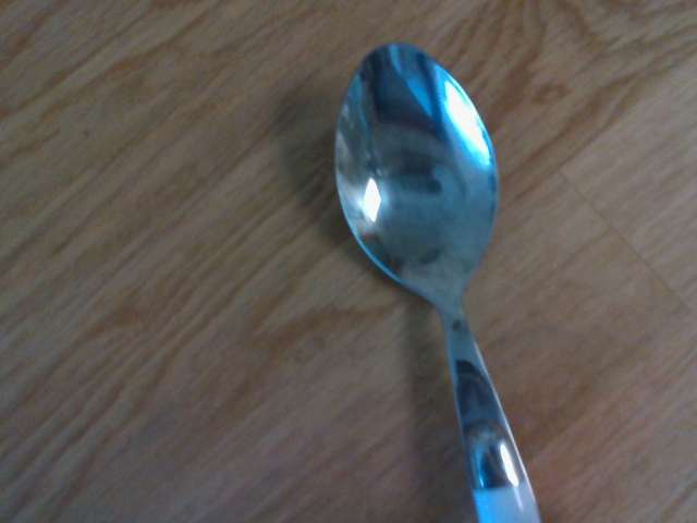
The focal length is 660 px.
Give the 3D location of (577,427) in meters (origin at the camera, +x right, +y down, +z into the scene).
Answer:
(0.059, 0.045, 0.172)

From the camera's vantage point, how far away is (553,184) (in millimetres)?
184

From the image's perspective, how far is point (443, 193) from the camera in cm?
17.1

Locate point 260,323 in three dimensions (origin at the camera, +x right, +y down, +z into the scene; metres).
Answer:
(-0.024, 0.019, 0.181)

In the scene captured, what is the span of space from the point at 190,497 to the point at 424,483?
0.200ft

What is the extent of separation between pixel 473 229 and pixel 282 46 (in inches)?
3.13

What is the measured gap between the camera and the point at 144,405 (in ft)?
0.59

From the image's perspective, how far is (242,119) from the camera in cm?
19.2

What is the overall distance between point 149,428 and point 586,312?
0.12 m

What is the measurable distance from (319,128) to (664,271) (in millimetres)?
103

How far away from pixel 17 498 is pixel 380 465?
96 mm

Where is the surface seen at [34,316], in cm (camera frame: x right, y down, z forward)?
(-8.7, 1.7, 18.5)

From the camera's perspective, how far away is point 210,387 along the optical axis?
179mm

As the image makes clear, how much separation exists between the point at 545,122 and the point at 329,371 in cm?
9.2

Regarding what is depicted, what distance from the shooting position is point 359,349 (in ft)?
0.59

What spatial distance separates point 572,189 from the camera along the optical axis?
0.18 m

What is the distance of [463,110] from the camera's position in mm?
169

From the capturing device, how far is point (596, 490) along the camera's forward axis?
0.555ft
